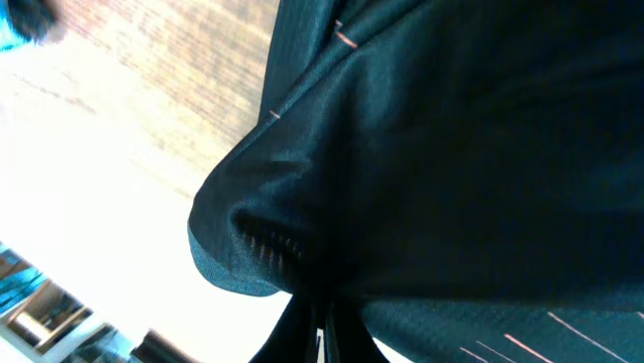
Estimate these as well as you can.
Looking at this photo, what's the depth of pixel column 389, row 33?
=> 7.4 cm
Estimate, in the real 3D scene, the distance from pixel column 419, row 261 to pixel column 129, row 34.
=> 11.7 cm
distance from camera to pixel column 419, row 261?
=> 10.2 cm
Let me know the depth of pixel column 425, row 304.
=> 10.7 cm
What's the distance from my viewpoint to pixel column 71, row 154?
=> 16.4 cm
